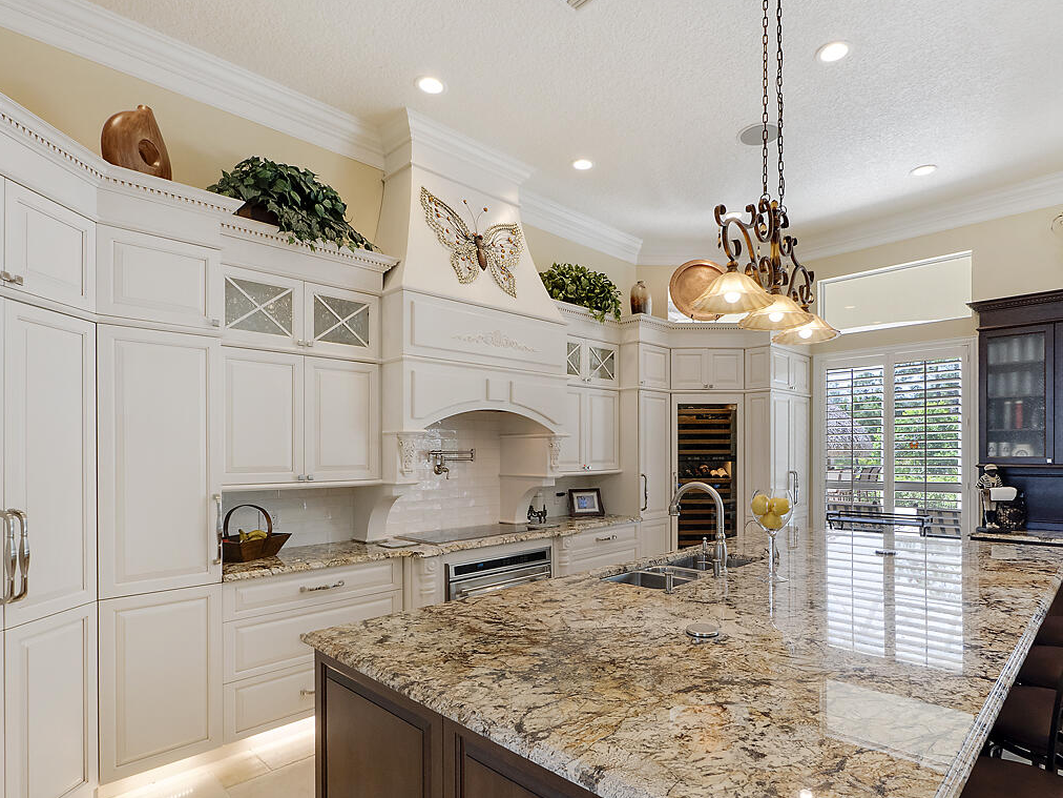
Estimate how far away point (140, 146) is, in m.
2.385
